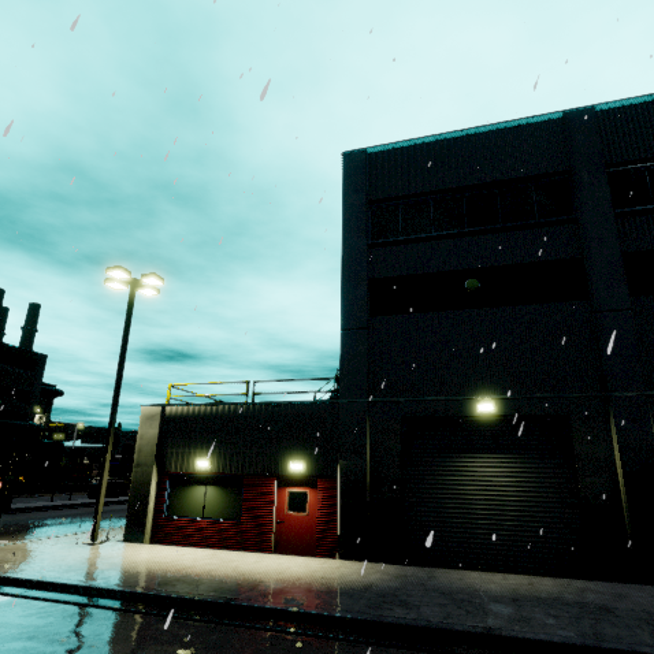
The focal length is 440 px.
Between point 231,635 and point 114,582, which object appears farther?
point 114,582

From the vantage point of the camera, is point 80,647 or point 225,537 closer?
point 80,647

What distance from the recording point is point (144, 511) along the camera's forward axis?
15.6m

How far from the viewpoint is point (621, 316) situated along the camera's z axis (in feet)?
42.9

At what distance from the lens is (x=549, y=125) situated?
15917 mm

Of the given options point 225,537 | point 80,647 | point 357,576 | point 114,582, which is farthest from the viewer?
point 225,537

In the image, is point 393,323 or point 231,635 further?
point 393,323

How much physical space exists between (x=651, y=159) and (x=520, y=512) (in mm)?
12095

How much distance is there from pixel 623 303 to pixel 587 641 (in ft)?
31.8

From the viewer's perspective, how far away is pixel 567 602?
921 cm

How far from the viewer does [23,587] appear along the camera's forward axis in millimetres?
10057

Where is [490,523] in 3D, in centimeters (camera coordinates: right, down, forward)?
(488, 586, 1282)

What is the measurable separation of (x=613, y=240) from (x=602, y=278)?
1.34 m

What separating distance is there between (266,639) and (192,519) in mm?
8568

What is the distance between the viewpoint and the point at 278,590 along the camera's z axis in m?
9.67

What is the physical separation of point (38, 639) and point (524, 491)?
12.1m

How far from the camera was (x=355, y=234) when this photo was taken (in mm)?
16583

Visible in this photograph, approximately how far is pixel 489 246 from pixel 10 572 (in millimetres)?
16693

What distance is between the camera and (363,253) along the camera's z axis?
16224 mm

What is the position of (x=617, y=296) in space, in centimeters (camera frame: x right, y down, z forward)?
(880, -91, 1328)

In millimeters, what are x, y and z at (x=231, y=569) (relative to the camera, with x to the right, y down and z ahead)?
(-2555, 6559, 11561)

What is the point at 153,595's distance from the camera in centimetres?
911

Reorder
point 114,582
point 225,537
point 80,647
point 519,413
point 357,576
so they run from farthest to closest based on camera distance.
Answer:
point 225,537
point 519,413
point 357,576
point 114,582
point 80,647
